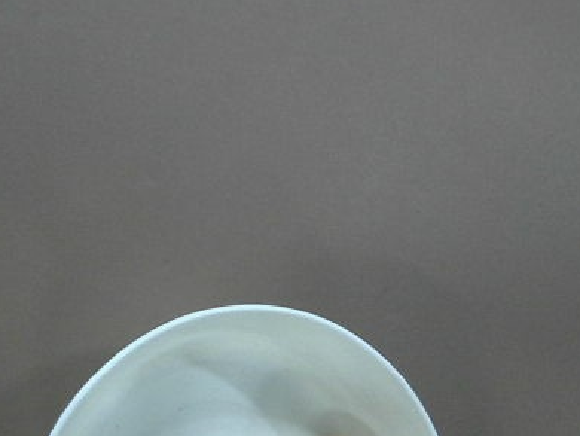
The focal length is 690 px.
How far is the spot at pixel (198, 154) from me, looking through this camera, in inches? 9.7
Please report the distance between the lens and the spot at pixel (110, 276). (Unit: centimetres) 23.0
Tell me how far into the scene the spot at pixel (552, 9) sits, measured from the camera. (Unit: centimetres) 31.3
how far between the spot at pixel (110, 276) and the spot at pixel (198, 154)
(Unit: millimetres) 53
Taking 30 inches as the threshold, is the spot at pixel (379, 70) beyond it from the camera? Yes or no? No
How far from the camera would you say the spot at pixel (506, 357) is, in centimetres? 28.1
